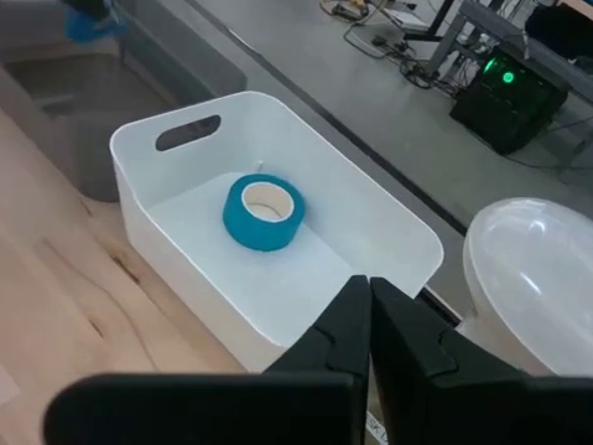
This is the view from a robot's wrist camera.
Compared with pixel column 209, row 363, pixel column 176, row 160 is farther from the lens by 4.8 centimetres.
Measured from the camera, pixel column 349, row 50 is 274.8 centimetres away.
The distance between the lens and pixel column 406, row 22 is 307.7 centimetres.
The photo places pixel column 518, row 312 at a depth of 13.6 centimetres.
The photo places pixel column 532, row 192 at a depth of 226.5 centimetres.
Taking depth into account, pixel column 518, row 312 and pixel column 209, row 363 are 18.9 centimetres apart.
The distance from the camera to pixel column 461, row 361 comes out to 6.0 centimetres.
